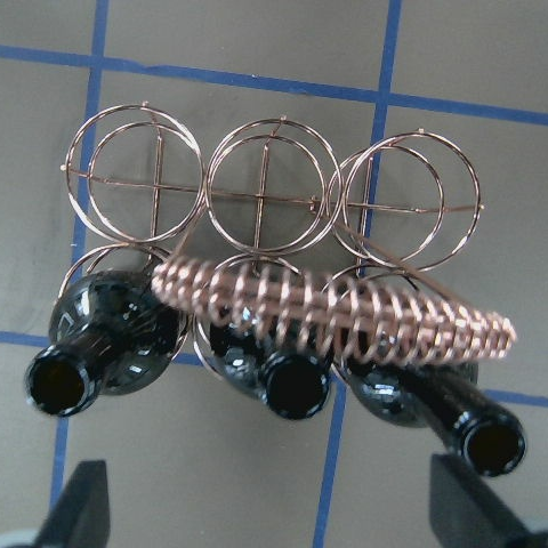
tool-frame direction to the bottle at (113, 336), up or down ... up
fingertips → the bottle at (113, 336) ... 112 mm
